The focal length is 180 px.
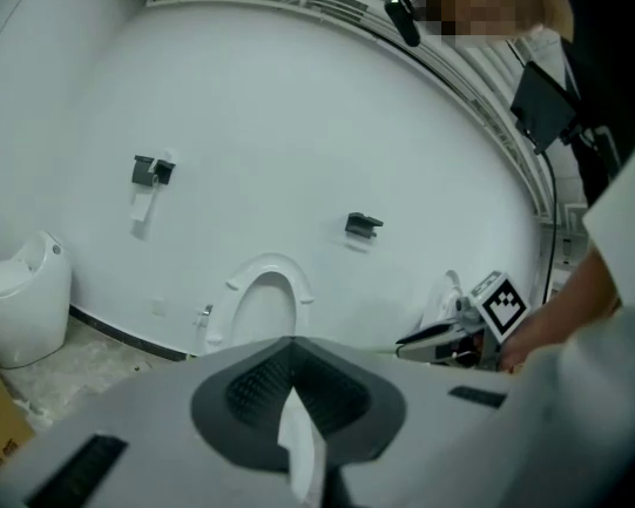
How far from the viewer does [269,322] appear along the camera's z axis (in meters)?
0.59

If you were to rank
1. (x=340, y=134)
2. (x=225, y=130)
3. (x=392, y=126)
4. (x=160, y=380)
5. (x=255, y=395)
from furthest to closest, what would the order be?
(x=392, y=126) → (x=340, y=134) → (x=225, y=130) → (x=255, y=395) → (x=160, y=380)

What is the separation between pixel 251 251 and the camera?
0.84 m

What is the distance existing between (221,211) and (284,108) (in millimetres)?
662

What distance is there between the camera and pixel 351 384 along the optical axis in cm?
6.4

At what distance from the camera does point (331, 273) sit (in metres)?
0.99

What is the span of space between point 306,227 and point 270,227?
0.19 meters

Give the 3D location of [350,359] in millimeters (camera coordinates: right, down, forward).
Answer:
(17, 53, 82)

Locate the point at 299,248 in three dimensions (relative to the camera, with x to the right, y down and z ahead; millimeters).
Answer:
(-91, -31, 914)

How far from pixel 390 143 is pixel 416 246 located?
702 mm

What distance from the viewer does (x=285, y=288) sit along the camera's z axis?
0.60 meters

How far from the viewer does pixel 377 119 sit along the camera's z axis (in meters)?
0.96

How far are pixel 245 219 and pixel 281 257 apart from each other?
36.5 cm

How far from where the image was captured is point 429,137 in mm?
1112

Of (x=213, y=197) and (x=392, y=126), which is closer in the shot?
(x=213, y=197)

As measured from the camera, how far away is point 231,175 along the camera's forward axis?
763 mm

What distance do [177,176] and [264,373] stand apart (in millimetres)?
1003

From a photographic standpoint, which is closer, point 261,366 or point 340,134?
point 261,366

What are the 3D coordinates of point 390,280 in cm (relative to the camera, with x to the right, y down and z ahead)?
(47.4, 17.5, 112.2)

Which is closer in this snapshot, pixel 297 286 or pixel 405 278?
pixel 297 286

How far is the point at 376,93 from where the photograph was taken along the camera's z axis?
0.94 m

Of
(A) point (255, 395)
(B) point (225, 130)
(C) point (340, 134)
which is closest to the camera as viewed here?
(A) point (255, 395)

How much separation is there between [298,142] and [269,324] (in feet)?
2.90
